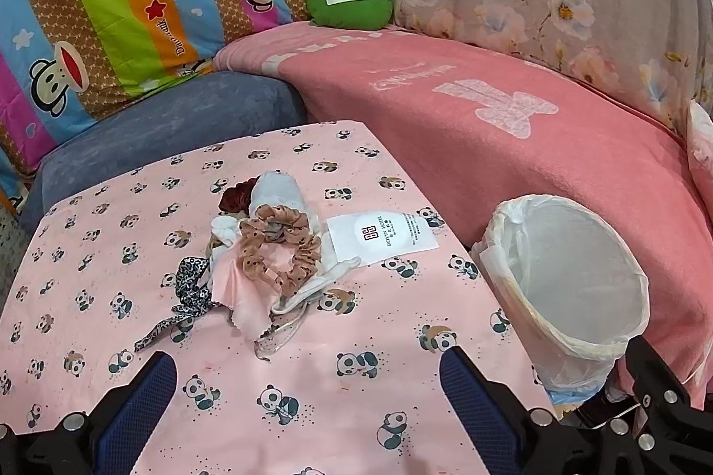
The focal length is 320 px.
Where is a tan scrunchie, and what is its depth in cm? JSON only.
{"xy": [294, 226], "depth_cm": 27.2}
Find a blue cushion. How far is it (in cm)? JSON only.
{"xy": [212, 108], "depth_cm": 71.6}
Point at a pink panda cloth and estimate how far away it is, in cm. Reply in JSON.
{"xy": [326, 467], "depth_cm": 20.3}
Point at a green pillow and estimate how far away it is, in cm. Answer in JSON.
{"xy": [337, 4], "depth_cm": 94.9}
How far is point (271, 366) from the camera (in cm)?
26.4
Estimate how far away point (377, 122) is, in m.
0.585
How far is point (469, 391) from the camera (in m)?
0.087
